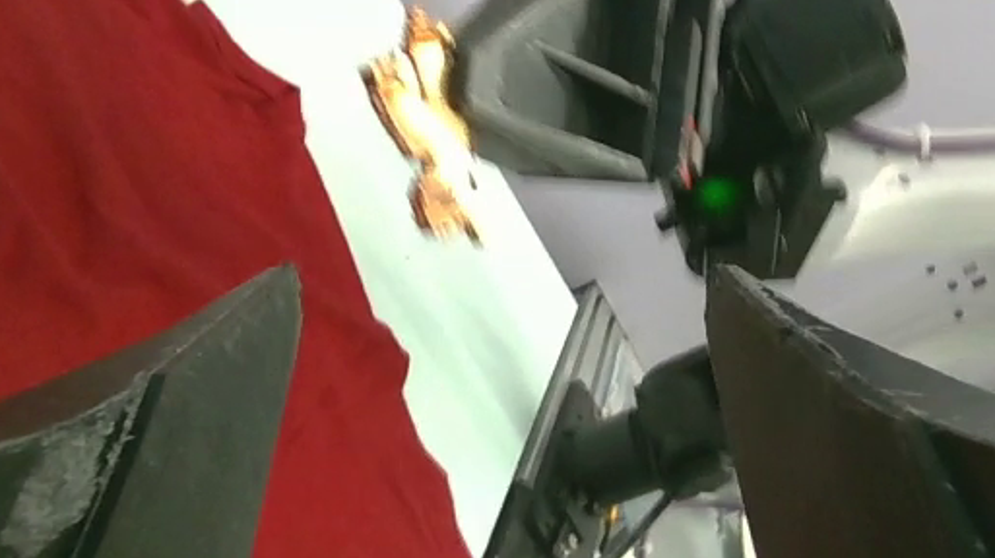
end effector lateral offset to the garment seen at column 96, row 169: 17 cm left.
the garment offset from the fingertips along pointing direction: 13 cm.
